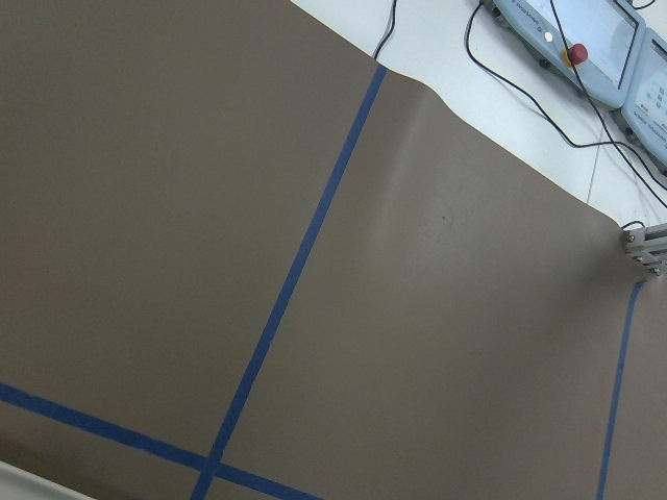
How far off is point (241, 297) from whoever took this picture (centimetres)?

I'd say 38.9 centimetres.

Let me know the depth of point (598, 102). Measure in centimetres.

Close to 78.3 centimetres.

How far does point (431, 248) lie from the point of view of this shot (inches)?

18.6 inches.

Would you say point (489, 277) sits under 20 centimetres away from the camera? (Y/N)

N

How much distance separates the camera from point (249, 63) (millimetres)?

Approximately 430 millimetres.

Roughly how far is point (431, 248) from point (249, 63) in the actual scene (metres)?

It's about 0.241 metres.

